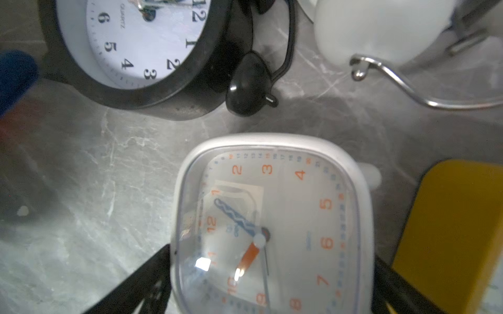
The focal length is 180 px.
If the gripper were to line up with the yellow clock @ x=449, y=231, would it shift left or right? right
